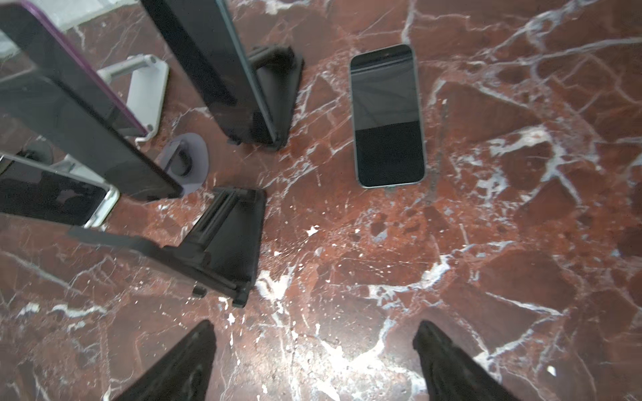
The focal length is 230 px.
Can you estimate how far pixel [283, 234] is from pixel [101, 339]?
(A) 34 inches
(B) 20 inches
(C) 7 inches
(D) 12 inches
(D) 12 inches
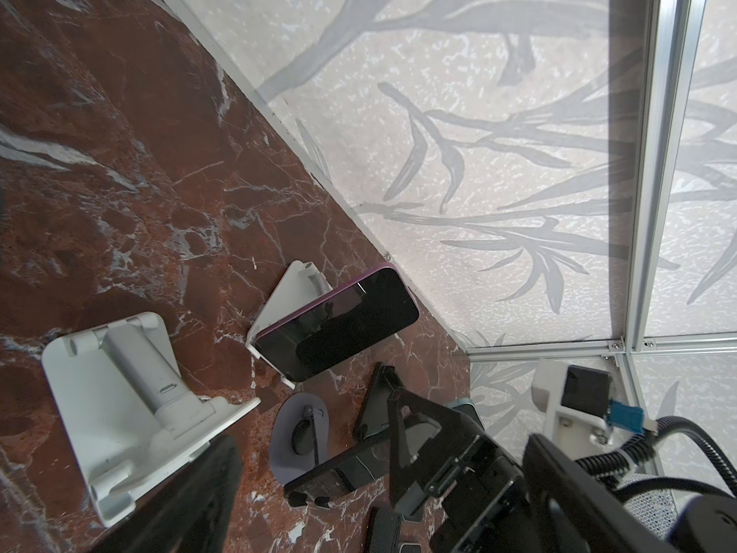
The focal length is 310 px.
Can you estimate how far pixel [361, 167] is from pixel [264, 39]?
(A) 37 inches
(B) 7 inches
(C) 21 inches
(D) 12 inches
(B) 7 inches
